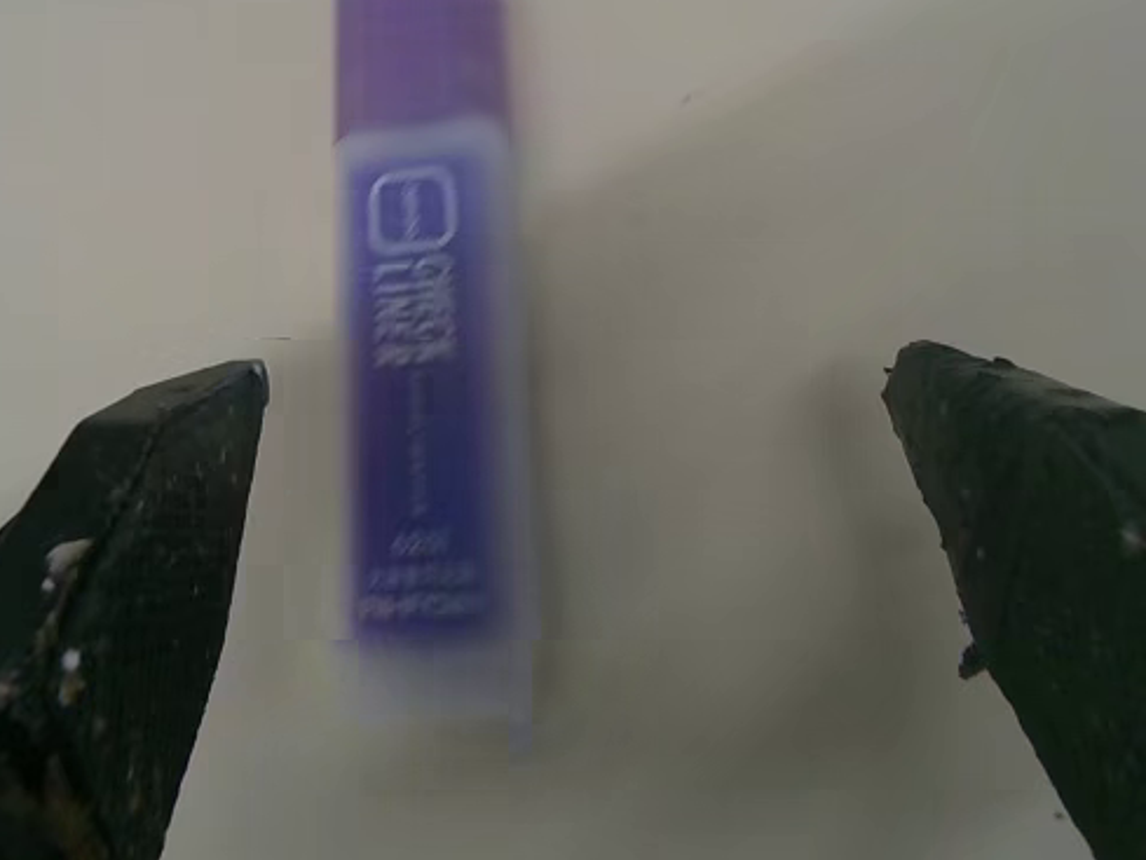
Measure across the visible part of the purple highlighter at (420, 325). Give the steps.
True size: about 2.4 cm
Edges: (347, 327), (520, 323)
Apparent size = sqrt((520 - 347)^2 + (327 - 323)^2) = 173 px
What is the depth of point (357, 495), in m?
0.120
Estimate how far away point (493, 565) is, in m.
0.114
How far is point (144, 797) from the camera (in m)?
0.068
